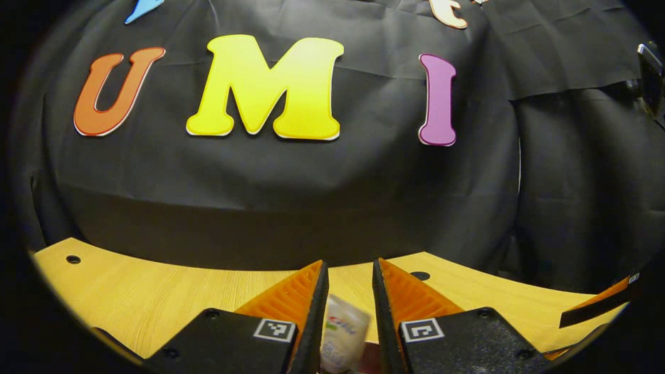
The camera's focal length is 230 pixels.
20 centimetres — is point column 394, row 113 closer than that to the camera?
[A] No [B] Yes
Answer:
[A] No
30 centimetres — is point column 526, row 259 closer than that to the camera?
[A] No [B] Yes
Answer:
[A] No
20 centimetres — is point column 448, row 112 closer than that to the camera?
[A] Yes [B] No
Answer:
[B] No
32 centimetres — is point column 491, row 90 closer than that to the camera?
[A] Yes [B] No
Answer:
[B] No
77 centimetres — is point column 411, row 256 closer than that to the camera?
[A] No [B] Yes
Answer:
[B] Yes
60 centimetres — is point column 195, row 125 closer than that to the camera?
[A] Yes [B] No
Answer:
[A] Yes
